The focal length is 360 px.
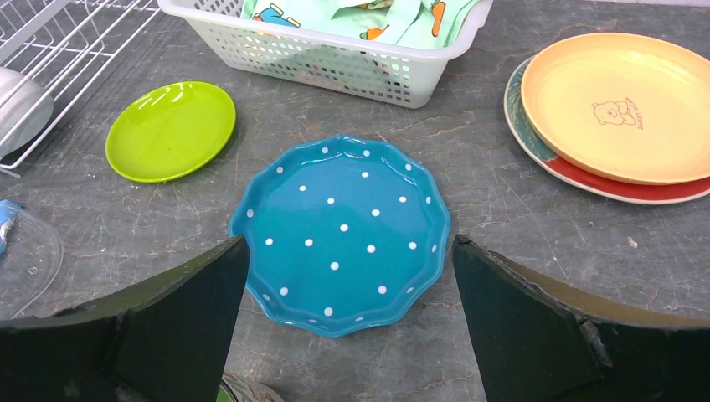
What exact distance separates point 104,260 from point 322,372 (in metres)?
0.24

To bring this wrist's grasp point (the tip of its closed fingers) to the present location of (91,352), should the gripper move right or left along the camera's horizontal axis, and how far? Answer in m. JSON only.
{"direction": "left", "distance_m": 0.042}

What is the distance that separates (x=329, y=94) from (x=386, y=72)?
105 millimetres

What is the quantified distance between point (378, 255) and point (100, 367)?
0.871 ft

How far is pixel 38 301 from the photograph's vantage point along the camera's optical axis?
0.34 metres

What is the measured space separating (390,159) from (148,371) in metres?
0.31

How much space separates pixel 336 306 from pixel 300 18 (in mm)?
389

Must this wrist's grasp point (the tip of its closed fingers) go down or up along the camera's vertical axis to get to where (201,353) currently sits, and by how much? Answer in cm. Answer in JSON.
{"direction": "down", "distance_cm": 2.7}

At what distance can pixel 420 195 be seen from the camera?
1.128ft

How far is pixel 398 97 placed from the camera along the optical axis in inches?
15.65

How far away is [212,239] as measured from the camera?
353mm

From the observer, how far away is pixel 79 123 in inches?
18.00

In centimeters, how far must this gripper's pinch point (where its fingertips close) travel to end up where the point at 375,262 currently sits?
17.2

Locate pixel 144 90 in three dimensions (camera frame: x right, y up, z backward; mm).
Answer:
(-279, 150, -479)

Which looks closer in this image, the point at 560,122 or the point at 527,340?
the point at 527,340

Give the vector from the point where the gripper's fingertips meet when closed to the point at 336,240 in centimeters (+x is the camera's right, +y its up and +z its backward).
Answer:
(-1.4, -1.8, -18.1)

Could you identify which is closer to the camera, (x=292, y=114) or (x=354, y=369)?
(x=354, y=369)

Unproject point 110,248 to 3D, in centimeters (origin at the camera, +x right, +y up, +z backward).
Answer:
(-24.2, -4.6, -35.7)

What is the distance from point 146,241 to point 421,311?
0.27m

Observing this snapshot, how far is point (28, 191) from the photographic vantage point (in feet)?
1.33

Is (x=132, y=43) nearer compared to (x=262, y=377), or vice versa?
(x=262, y=377)

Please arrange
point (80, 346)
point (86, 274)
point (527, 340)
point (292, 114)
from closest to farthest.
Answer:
point (80, 346)
point (527, 340)
point (86, 274)
point (292, 114)

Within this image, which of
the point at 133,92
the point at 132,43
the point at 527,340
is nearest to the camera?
the point at 527,340

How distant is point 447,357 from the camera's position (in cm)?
28.1

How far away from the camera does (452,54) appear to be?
0.31 m

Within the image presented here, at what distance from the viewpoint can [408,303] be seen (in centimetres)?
28.0

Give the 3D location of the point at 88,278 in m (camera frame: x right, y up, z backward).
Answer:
(-0.253, -0.073, -0.342)
